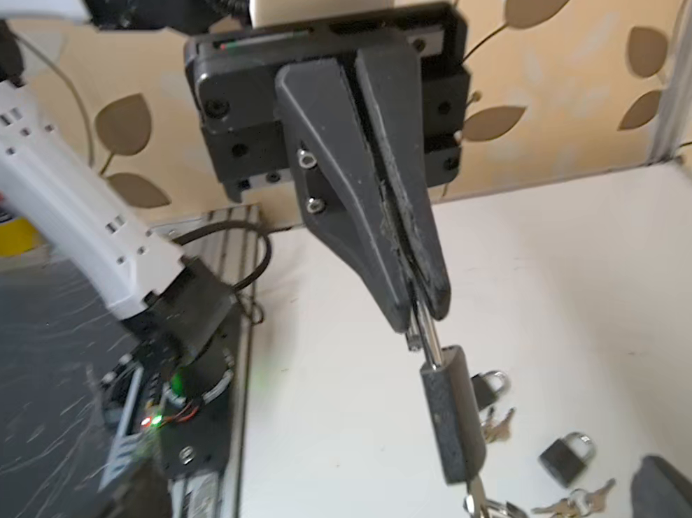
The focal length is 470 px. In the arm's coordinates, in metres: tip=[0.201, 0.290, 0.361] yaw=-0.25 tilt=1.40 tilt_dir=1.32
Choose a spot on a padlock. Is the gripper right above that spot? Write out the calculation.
Padlock: pixel (453, 424)
Spot straight below the gripper: below the image
Gap right in the image ≈ 0.014 m
Gap up in the image ≈ 0.023 m
Image right, in the arm's axes = (cos(yaw), sin(yaw)) = (cos(-0.25), sin(-0.25)) = (0.969, -0.247)
Image up, in the arm's axes = (-sin(yaw), cos(yaw)) = (0.247, 0.969)
Move = gap right * image right + gap up * image up = 0.014 * (0.969, -0.247) + 0.023 * (0.247, 0.969) = (0.019, 0.019) m
Goal = tip + move = (0.201, 0.290) + (0.019, 0.019) = (0.220, 0.309) m
Distance to move = sqrt(0.019^2 + 0.019^2) = 0.027 m
Lined up (within 0.02 m)? 0.027 >= 0.02, so no
